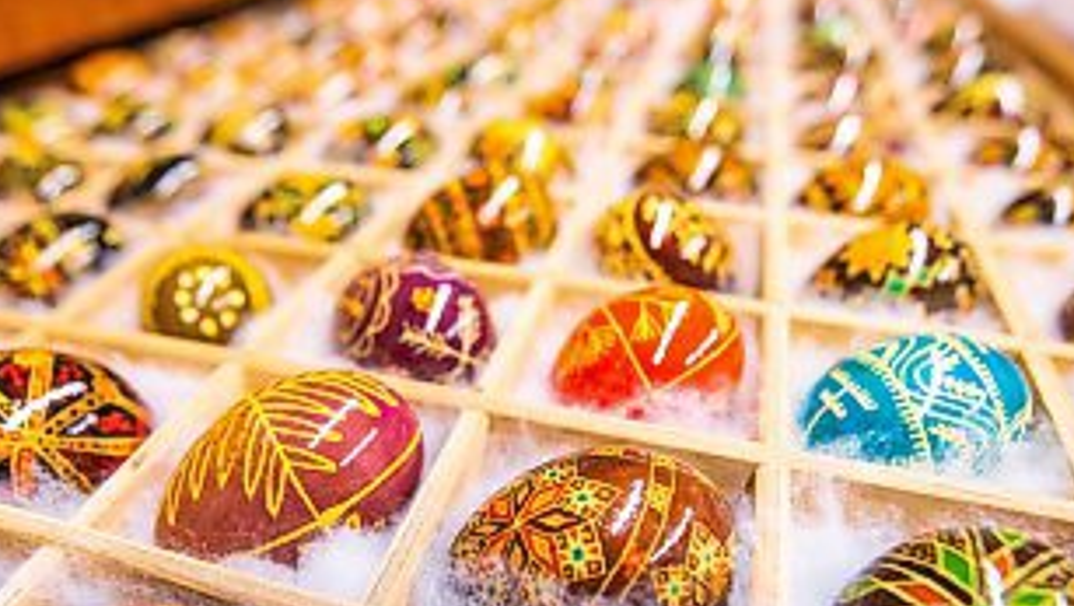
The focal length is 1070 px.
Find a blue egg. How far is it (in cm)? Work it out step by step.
Pixel: (921, 404)
Opposite edges: (802, 411), (1033, 401)
Size in the image = sqrt((1033 - 802)^2 + (411 - 401)^2) = 231 px
Actual size ≈ 4.9 cm
Depth = focal length * actual size / size in the image = 1070 * 4.9 / 231 = 22.7 cm
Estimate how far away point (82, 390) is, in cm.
23.7
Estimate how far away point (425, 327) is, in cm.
25.9
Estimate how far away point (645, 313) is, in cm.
24.9
